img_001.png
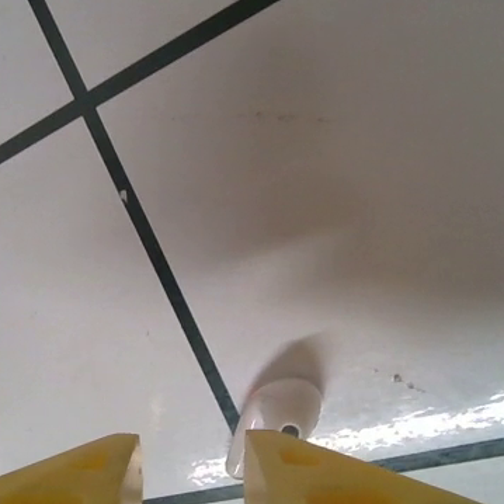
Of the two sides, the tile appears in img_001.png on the left.
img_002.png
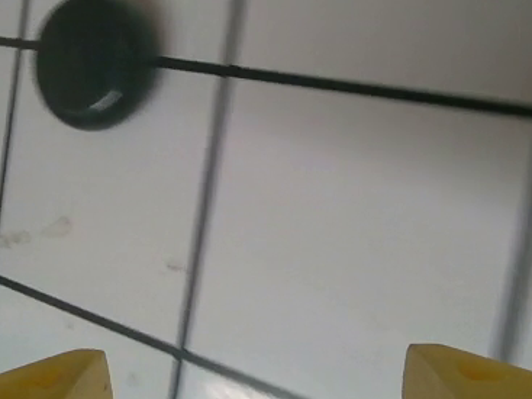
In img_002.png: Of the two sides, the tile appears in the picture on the right.
